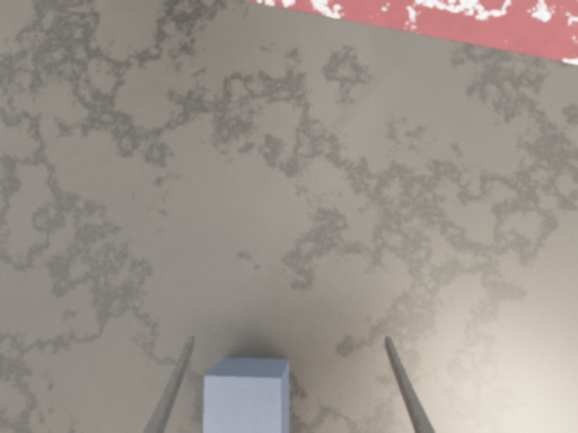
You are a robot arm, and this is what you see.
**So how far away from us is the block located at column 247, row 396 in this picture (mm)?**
178 mm

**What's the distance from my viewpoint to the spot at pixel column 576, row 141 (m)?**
0.207 m

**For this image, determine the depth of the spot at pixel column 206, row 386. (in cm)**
18.0 cm

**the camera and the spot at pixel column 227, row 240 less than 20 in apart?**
yes

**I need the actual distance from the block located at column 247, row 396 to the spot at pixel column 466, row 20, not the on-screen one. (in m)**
1.268 m

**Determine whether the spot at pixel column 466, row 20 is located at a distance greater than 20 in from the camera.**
yes

